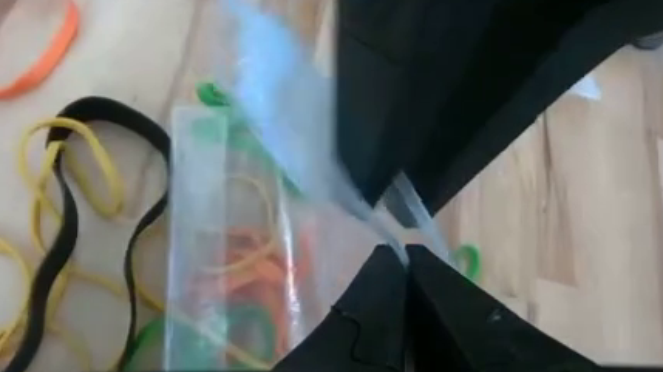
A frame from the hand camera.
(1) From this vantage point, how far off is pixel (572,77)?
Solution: 0.095 m.
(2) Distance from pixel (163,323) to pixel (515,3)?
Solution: 0.168 m.
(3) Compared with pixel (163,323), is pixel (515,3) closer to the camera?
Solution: Yes.
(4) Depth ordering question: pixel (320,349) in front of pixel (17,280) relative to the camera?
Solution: Yes.
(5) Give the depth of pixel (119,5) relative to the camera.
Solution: 0.240 m.
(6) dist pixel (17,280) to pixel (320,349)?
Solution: 0.170 m.
